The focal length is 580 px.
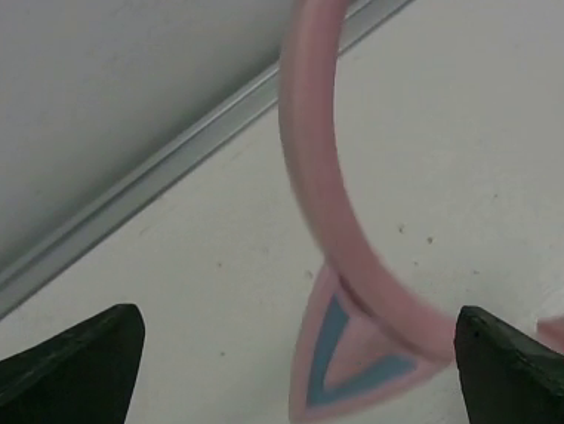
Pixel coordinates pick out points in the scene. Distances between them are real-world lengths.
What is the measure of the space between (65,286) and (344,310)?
1.429 feet

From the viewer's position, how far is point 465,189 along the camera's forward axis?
500mm

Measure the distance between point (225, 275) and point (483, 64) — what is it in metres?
0.315

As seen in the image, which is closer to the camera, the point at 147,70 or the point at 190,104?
the point at 147,70

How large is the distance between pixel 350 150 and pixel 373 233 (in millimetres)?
88

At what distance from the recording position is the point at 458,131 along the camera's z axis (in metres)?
0.527

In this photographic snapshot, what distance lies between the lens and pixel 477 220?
1.591 ft

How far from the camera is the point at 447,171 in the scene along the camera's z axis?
1.677ft

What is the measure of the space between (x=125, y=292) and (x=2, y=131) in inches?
6.78

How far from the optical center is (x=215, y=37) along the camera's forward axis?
1.916 feet

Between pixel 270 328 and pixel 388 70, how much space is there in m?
0.278

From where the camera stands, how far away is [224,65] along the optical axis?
61.2 centimetres

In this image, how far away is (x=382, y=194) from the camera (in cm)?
51.6

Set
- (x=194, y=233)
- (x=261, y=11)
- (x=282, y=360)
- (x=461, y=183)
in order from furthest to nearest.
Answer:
(x=261, y=11)
(x=194, y=233)
(x=461, y=183)
(x=282, y=360)

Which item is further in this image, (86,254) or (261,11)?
(261,11)

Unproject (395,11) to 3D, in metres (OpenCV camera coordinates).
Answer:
(0.120, -0.210, 0.617)

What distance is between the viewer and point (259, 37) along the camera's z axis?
2.026ft

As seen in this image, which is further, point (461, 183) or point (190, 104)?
point (190, 104)

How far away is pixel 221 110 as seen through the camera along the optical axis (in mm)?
617

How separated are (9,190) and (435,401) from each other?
0.423 metres

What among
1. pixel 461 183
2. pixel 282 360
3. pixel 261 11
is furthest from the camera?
pixel 261 11

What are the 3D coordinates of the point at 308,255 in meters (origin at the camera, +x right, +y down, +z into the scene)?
(0.024, 0.038, 0.506)

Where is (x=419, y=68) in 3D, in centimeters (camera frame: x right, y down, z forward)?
(13.5, -13.9, 56.7)
